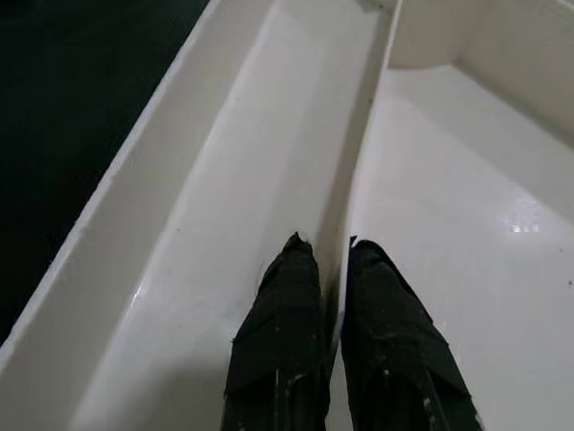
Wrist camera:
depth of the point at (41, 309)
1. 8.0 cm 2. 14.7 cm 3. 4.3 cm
1

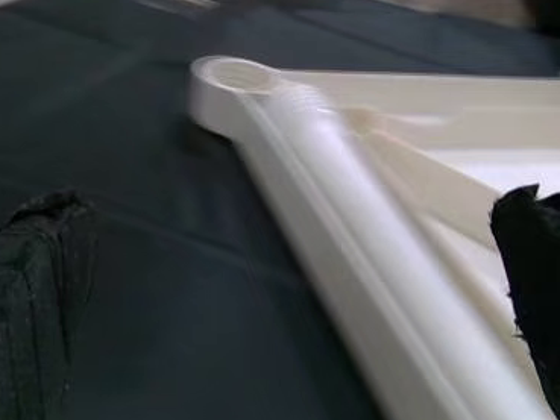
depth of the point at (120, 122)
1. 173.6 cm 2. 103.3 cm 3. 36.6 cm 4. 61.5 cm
3

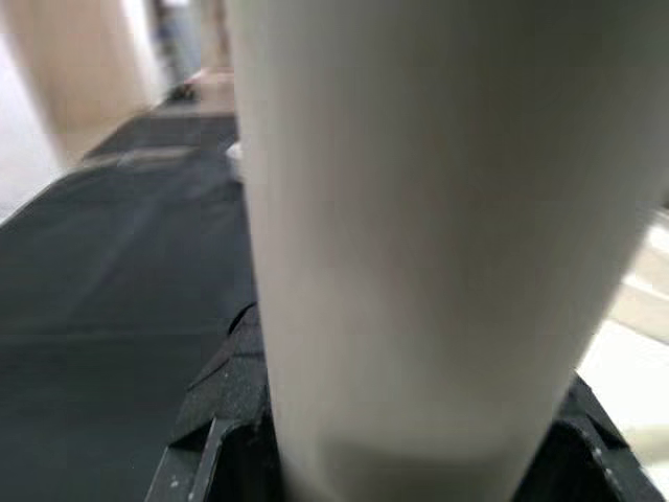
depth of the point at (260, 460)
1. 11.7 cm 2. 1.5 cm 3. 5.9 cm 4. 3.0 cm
3

